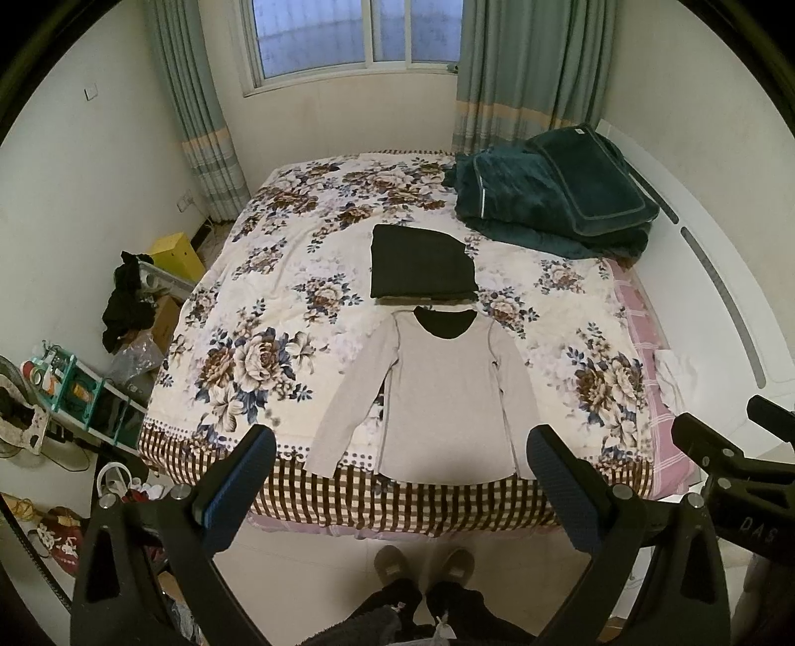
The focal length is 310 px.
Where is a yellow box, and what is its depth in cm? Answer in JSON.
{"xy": [177, 253], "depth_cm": 135.8}
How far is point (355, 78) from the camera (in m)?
1.19
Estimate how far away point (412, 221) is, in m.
1.06
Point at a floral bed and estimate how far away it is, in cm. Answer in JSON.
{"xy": [259, 308], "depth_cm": 86.4}
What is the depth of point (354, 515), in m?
0.57
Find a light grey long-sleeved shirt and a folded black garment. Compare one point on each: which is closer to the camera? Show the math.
Light grey long-sleeved shirt: pixel (441, 392), depth: about 71.2 cm
Folded black garment: pixel (420, 261), depth: about 78.7 cm
Depths: 71.2 < 78.7
Answer: light grey long-sleeved shirt
